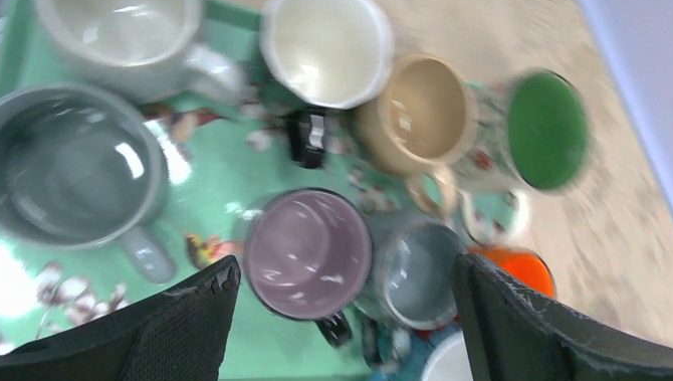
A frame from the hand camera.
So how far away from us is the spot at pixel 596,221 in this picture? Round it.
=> Looks like 52 cm.
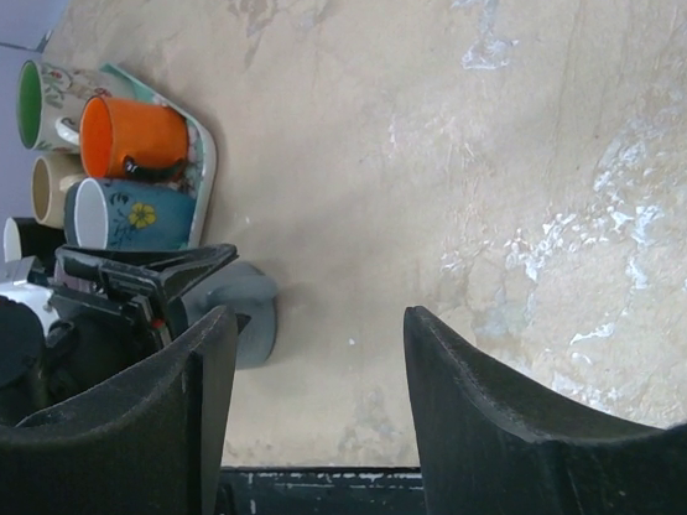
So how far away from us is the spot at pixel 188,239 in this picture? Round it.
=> Looks like 55 cm.
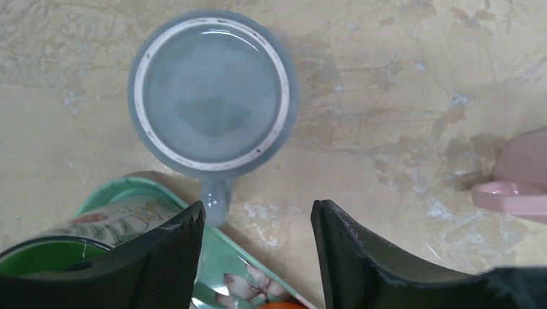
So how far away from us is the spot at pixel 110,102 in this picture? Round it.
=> Looks like 27 cm.
